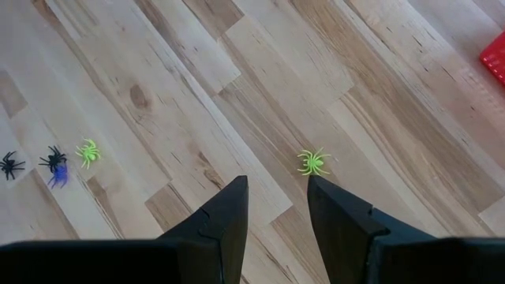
In the approach direction, what's the distance between the fingertips and the lone yellow-green spider at column 314, row 161? Use a full sentence.
=> The axial distance from the jaws to the lone yellow-green spider at column 314, row 161 is 14.6 centimeters.
how much left or right till im lined up with the lone yellow-green spider at column 314, row 161
Use a full sentence.
=> The left/right gap between the gripper fingers and the lone yellow-green spider at column 314, row 161 measures 4.9 centimeters right.
